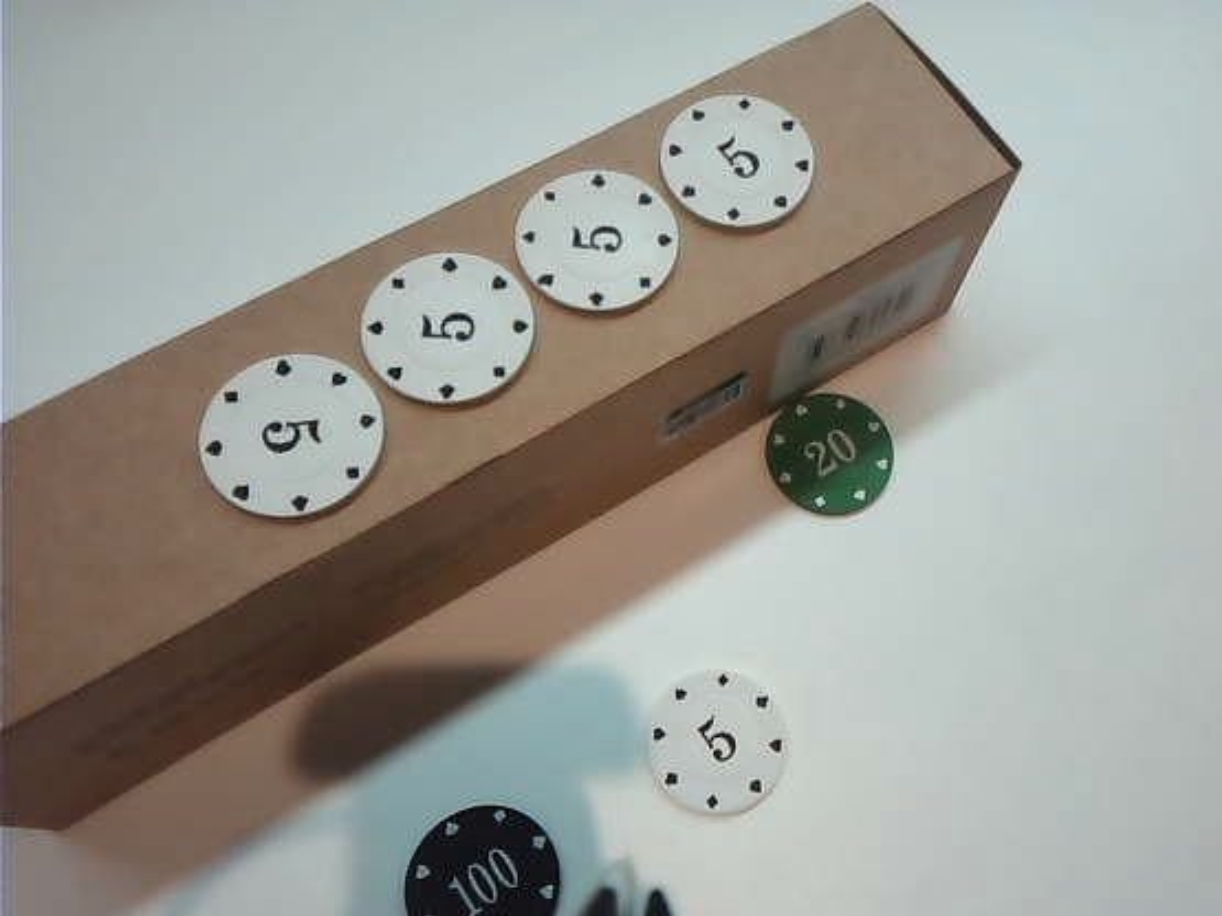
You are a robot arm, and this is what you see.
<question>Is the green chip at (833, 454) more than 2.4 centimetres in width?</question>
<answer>Yes</answer>
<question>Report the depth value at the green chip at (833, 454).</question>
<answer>30.0 centimetres</answer>
